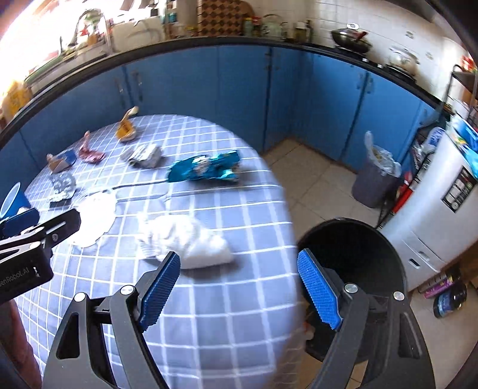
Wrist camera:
(1) Where in the image can you see a black bin?
Solution: (355, 269)
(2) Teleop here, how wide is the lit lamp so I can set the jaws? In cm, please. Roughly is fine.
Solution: Not in frame.
(3) Determine the physical width of the tissue. In cm, please. Roughly is fine.
Solution: 5
